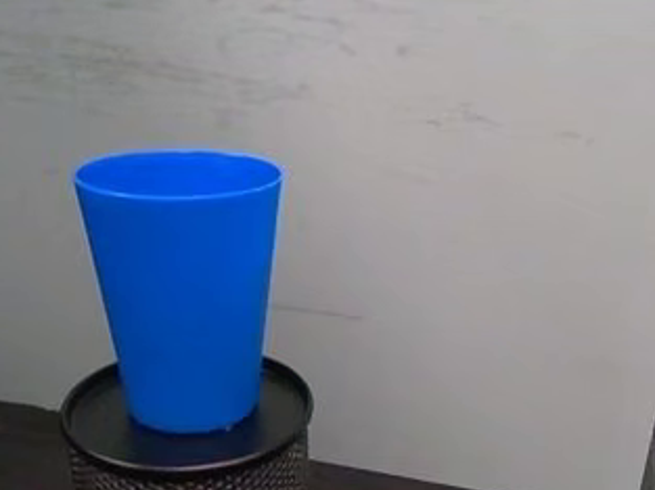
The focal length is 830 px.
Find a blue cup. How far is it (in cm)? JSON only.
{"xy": [181, 223], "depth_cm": 22.5}
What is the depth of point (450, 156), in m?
0.65
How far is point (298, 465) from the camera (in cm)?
27.3
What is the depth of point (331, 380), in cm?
76.1
